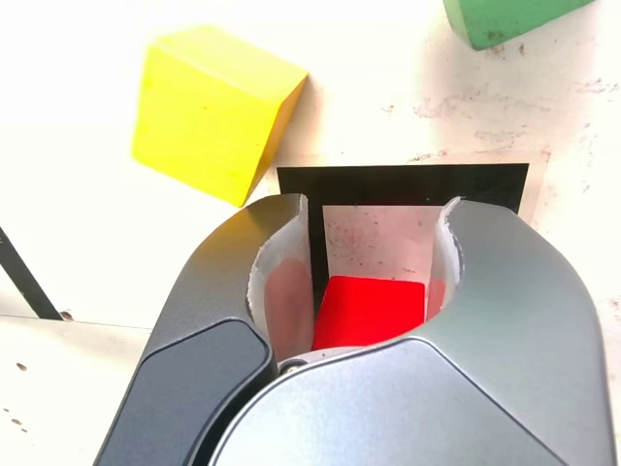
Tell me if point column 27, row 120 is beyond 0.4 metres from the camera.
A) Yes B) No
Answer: B
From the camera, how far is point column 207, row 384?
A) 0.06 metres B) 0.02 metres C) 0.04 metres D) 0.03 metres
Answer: A
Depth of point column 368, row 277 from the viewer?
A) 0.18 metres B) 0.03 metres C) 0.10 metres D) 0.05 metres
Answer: A
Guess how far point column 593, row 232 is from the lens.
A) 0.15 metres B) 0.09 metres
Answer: A
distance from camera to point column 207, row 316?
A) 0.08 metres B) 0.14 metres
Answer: A
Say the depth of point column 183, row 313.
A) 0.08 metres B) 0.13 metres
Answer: A
